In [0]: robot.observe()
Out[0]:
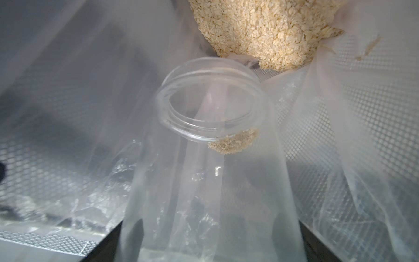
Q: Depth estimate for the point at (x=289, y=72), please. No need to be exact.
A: 0.21 metres.
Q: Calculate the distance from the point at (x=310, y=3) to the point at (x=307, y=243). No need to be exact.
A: 0.19 metres.
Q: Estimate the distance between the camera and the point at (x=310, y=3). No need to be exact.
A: 0.15 metres.
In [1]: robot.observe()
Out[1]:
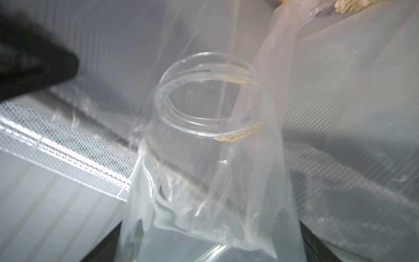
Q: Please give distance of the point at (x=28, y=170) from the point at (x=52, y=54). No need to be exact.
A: 0.48 metres.
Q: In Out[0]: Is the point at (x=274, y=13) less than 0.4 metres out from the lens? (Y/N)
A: Y.
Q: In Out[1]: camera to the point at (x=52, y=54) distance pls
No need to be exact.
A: 0.06 metres.
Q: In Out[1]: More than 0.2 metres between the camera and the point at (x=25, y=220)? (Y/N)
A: Y.
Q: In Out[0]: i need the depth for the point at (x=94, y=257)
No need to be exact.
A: 0.07 metres.
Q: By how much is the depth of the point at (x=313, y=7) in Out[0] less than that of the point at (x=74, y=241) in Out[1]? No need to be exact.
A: 0.26 metres.
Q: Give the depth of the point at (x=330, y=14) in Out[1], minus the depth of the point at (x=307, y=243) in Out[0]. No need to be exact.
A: 0.17 metres.
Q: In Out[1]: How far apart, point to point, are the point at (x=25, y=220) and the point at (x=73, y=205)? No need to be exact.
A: 0.09 metres.
